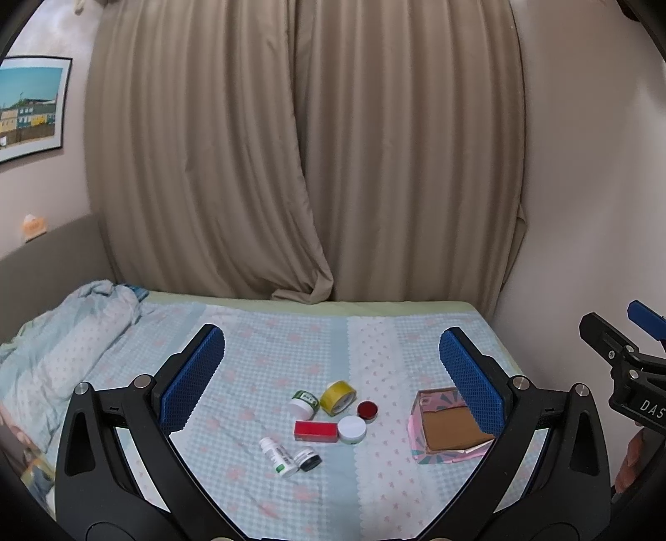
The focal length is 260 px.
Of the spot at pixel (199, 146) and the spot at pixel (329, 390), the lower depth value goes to the spot at pixel (329, 390).
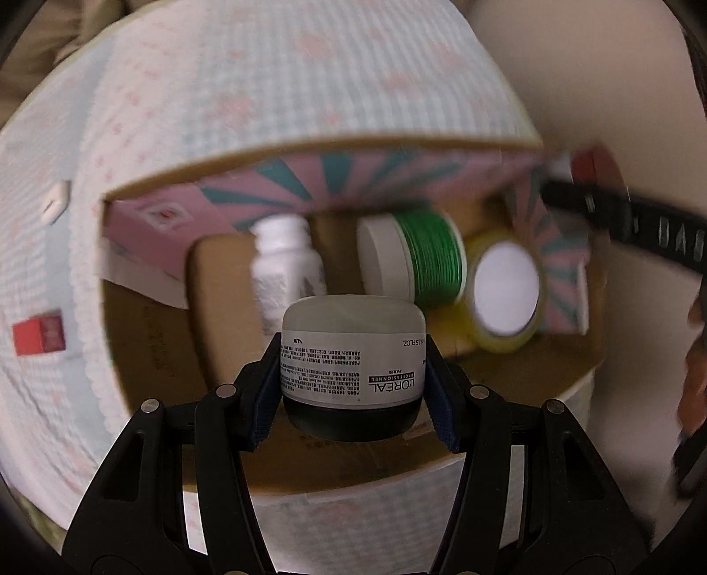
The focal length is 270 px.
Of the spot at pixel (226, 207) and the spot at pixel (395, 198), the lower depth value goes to the spot at pixel (226, 207).
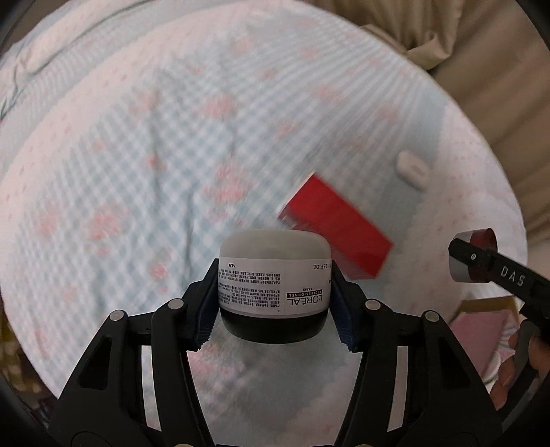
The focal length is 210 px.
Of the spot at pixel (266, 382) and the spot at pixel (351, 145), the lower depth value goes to the spot at pixel (266, 382).
